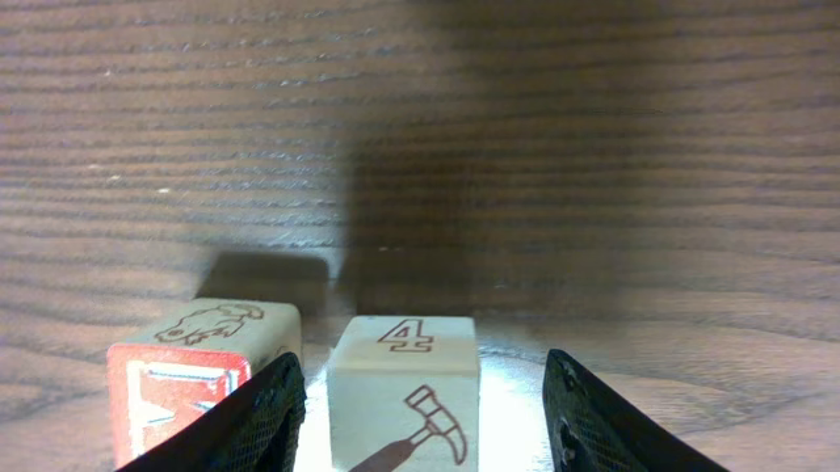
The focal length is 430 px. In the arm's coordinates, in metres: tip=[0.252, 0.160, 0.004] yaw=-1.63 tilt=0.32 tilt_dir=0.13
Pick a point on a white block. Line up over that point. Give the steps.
White block: at (403, 361)
Spot straight below the gripper: (415, 390)
Offset right in the picture ≈ -0.002 m
Offset up in the picture ≈ 0.011 m
Picture right, in the arm's axes = (cos(yaw), sin(yaw)) = (cos(-1.63), sin(-1.63)) = (-0.059, -0.998)
Picture up, in the arm's axes = (-sin(yaw), cos(yaw)) = (0.998, -0.059)
Move = offset right · picture right + offset up · picture up = -0.002 · (-0.059, -0.998) + 0.011 · (0.998, -0.059) = (0.011, 0.001) m
Goal = tip + move = (0.252, 0.160) + (0.011, 0.001) = (0.263, 0.161) m
Length of the move = √(0.011² + 0.001²) = 0.011 m
Lined up before the move (within 0.02 m)? 0.011 < 0.02, so yes
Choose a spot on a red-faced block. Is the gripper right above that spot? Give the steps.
Red-faced block: at (179, 366)
Spot straight below the gripper: (415, 390)
Offset right in the picture ≈ -0.046 m
Offset up in the picture ≈ 0.009 m
Picture right, in the arm's axes = (cos(yaw), sin(yaw)) = (cos(-1.63), sin(-1.63)) = (-0.059, -0.998)
Picture up, in the arm's axes = (-sin(yaw), cos(yaw)) = (0.998, -0.059)
Move = offset right · picture right + offset up · picture up = -0.046 · (-0.059, -0.998) + 0.009 · (0.998, -0.059) = (0.012, 0.045) m
Goal = tip + move = (0.252, 0.160) + (0.012, 0.045) = (0.264, 0.205) m
Length of the move = √(0.012² + 0.045²) = 0.047 m
Lined up (within 0.02 m)? 0.047 ≥ 0.02, so no
